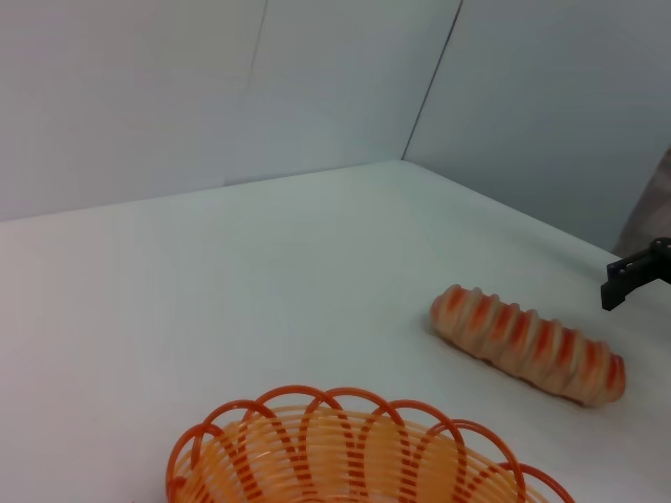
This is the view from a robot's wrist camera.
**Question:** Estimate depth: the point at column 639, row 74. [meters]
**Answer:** 0.775 m

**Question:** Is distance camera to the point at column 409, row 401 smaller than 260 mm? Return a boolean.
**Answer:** false

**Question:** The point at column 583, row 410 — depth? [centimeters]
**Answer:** 44.0 cm

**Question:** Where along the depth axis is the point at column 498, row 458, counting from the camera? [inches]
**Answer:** 14.3 in

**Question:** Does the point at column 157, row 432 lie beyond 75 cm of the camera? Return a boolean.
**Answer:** false

